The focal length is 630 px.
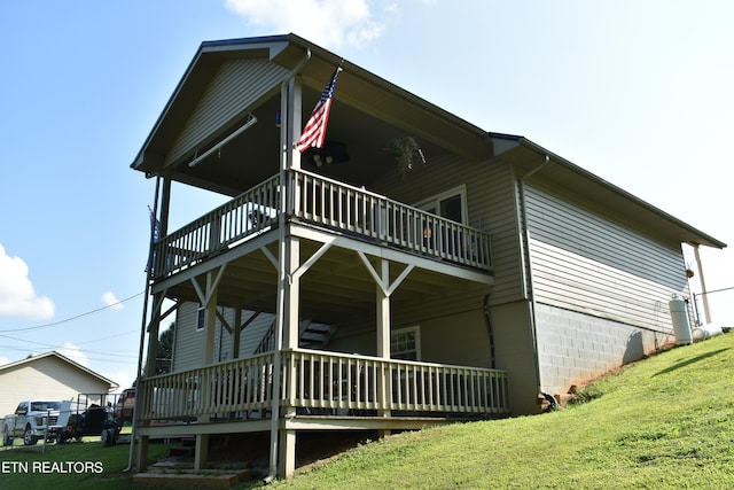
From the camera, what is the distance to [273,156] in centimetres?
1636

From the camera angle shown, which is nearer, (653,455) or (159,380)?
(653,455)

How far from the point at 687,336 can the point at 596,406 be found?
785 centimetres

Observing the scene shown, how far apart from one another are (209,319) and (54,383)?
36.4m

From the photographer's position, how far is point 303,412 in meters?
12.4

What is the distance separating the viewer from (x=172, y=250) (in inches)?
573

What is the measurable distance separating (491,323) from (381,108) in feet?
17.4

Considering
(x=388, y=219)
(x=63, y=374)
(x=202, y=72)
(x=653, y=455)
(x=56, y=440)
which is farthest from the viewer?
(x=63, y=374)

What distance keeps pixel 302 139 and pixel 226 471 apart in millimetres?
5834

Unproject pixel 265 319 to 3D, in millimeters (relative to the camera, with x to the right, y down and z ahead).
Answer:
(-3364, 2471, 20812)

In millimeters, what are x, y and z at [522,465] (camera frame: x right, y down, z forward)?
(1859, 2634, 7512)

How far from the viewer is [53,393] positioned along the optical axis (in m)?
42.9

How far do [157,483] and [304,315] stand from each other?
21.4 ft

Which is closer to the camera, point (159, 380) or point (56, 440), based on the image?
point (159, 380)

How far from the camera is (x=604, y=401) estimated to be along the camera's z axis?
36.7 ft

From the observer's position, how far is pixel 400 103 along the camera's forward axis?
13156 millimetres

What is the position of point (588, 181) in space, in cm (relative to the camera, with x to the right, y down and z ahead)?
(554, -157, 1568)

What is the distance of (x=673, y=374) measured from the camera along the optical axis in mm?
11664

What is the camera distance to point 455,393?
43.2 feet

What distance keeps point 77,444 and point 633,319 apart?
706 inches

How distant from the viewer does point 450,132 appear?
14.2 m

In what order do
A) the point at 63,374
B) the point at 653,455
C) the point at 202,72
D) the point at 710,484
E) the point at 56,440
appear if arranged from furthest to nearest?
the point at 63,374 > the point at 56,440 > the point at 202,72 > the point at 653,455 > the point at 710,484

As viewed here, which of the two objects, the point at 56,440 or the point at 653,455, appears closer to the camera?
the point at 653,455
